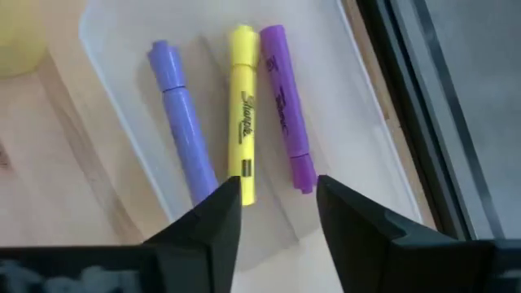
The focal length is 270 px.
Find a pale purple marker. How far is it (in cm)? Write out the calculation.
Position in the image: (275, 51)
Endpoints: (270, 26), (307, 192)
Apparent size = √((307 − 270)² + (192 − 26)²) = 170 px
Actual size ≈ 12.4 cm
Depth = focal length × actual size / apparent size = 270 × 12.4 / 170 = 19.7 cm
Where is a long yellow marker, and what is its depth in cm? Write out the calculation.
Position in the image: (245, 37)
Endpoints: (230, 115), (254, 115)
Apparent size = 254 − 230 = 24 px
Actual size ≈ 1.7 cm
Depth = focal length × actual size / apparent size = 270 × 1.7 / 24 = 19.1 cm
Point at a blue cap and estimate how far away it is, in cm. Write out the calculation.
Position in the image: (164, 54)
Endpoints: (160, 41), (172, 88)
Apparent size = √((172 − 160)² + (88 − 41)²) = 49 px
Actual size ≈ 3.0 cm
Depth = focal length × actual size / apparent size = 270 × 3.0 / 49 = 16.5 cm
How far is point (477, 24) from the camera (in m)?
0.256
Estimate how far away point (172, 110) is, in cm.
16.4
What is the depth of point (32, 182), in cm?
16.1
